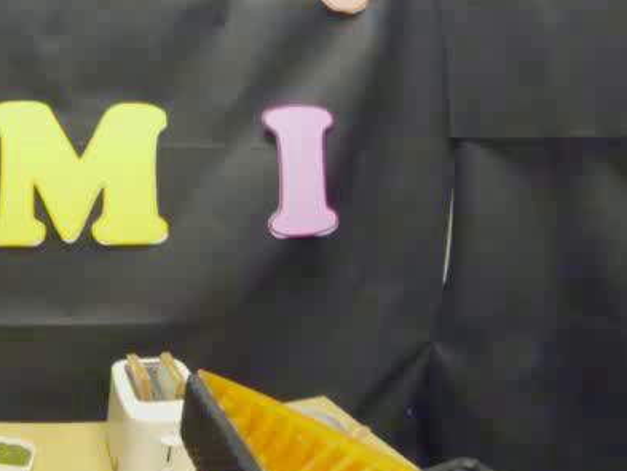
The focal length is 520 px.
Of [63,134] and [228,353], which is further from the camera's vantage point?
[228,353]

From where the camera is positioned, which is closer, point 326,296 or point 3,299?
point 3,299

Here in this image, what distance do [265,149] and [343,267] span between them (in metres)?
0.367

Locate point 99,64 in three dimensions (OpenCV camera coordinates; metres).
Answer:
(-0.397, -0.381, 0.884)

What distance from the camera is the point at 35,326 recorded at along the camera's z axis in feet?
2.811

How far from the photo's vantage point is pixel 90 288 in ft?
3.001

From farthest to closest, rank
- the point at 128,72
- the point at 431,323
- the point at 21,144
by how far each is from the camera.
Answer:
1. the point at 431,323
2. the point at 128,72
3. the point at 21,144

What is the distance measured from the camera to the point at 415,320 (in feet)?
4.546

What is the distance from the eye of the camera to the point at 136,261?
3.160ft

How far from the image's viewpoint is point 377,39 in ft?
4.032

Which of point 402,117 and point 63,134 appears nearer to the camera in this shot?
point 63,134

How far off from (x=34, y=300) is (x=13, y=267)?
8.5 cm

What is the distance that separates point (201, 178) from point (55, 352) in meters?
0.496

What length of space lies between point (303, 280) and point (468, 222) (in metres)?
0.518

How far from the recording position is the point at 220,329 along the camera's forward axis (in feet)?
3.527

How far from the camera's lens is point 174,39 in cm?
96.6

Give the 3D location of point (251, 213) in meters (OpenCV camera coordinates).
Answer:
(-0.133, -0.054, 1.087)

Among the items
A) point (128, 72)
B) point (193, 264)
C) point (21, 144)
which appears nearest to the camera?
point (21, 144)

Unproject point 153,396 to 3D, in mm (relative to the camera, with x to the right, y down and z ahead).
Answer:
(-223, 285, 734)

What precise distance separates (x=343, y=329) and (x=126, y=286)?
0.558 metres

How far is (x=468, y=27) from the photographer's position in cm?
130.8

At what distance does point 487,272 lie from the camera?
1.327 meters

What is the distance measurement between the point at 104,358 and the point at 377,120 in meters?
0.880
